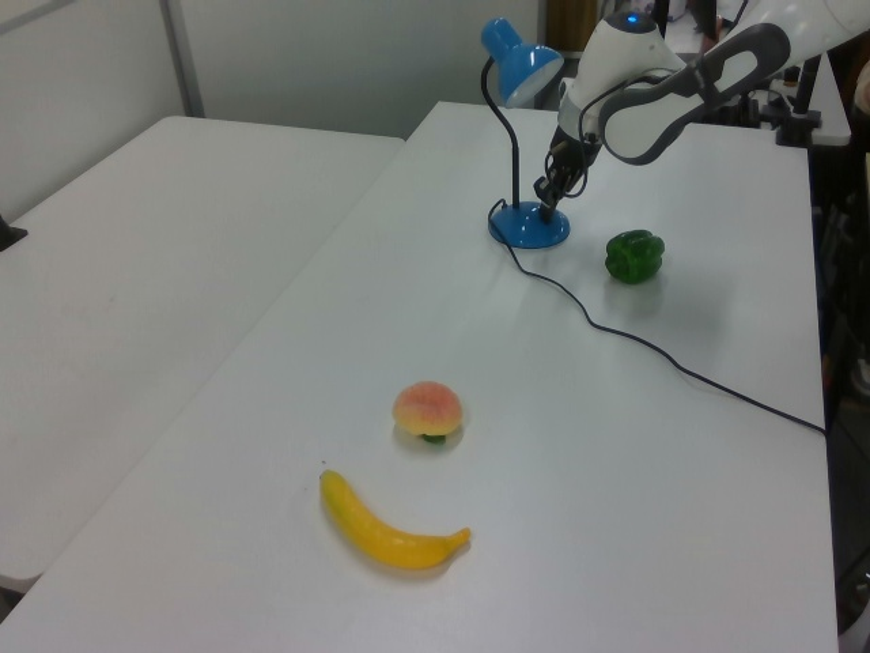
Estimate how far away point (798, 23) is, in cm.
94.3
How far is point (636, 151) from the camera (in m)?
1.079
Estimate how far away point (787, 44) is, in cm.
95.1
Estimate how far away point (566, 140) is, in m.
1.243
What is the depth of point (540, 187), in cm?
128.5
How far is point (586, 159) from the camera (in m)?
1.254
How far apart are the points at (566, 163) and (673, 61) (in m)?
0.218
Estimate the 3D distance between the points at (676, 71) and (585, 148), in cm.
17.7
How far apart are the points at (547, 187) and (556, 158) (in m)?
0.046
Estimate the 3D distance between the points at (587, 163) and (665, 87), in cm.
24.6
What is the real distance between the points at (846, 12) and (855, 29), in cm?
2.9
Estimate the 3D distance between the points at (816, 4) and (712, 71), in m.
0.126
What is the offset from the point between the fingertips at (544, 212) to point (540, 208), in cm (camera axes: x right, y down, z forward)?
-0.9, -0.4, -1.8
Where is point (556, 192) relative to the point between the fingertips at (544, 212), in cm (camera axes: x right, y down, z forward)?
1.2, -2.4, -6.1
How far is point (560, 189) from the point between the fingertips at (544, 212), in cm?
7.7
